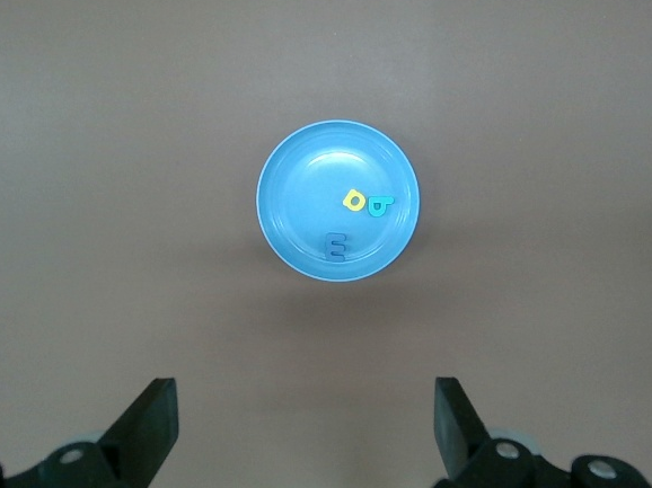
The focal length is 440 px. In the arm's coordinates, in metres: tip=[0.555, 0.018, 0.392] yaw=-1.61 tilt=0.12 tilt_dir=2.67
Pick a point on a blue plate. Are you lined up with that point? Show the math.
Blue plate: at (337, 192)
Where the gripper would land: (342, 211)
Gap right in the picture ≈ -0.005 m
Gap up in the picture ≈ 0.024 m
Picture right, in the arm's axes = (cos(yaw), sin(yaw)) = (cos(-1.61), sin(-1.61)) = (-0.039, -0.999)
Picture up, in the arm's axes = (-sin(yaw), cos(yaw)) = (0.999, -0.039)
Move = gap right * picture right + gap up * picture up = -0.005 * (-0.039, -0.999) + 0.024 * (0.999, -0.039) = (0.024, 0.004) m
Target = tip + move = (0.555, 0.018) + (0.024, 0.004) = (0.579, 0.022) m
Distance to move = sqrt(0.024^2 + 0.004^2) = 0.024 m
Lined up (within 0.02 m)? 0.024 >= 0.02, so no
